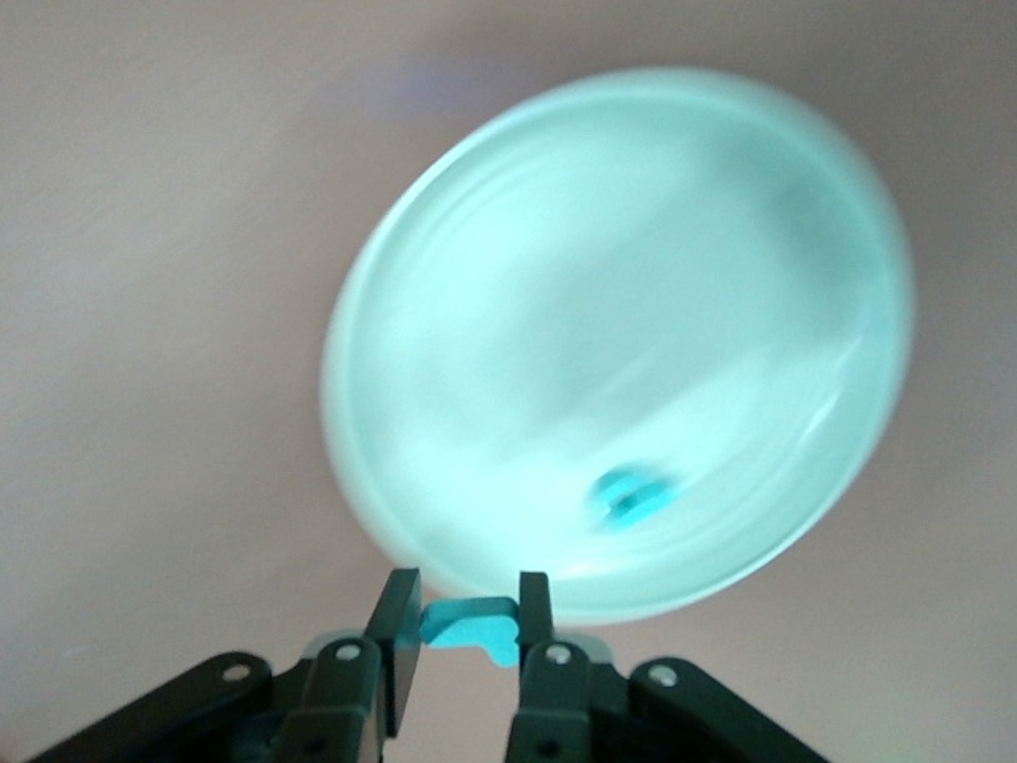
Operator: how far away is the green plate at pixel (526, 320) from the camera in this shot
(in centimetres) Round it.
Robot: Close to 22 cm.
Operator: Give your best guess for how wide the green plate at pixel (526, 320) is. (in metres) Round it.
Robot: My estimate is 0.23 m.
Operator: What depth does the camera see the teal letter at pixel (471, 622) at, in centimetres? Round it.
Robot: Roughly 15 cm from the viewpoint.
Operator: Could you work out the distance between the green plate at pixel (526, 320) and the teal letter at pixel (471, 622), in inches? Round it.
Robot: Around 4 in, point to point.
